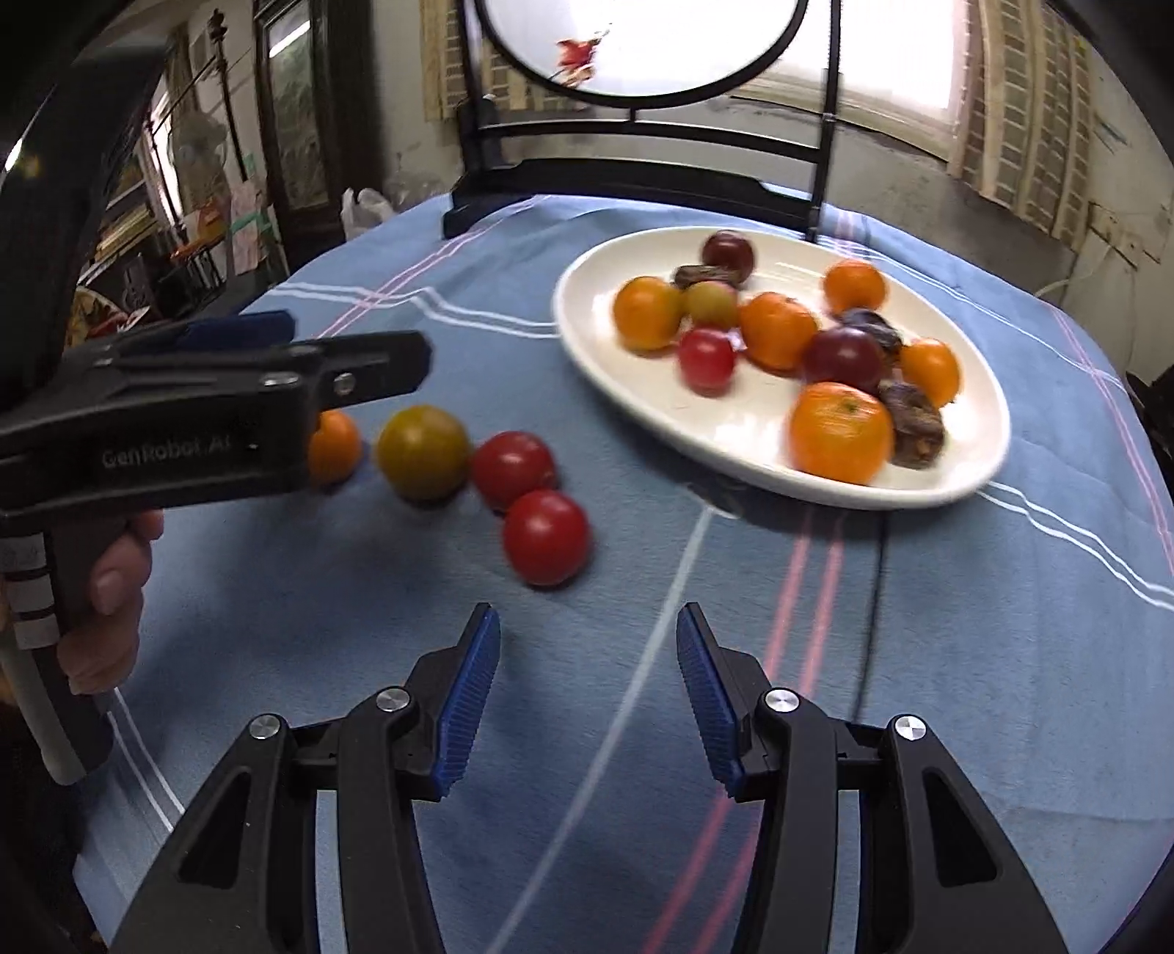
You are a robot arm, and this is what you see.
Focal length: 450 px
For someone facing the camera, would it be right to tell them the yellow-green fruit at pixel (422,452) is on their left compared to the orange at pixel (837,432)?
no
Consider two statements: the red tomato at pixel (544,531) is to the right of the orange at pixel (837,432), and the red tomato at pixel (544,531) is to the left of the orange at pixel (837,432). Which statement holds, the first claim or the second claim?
the second claim
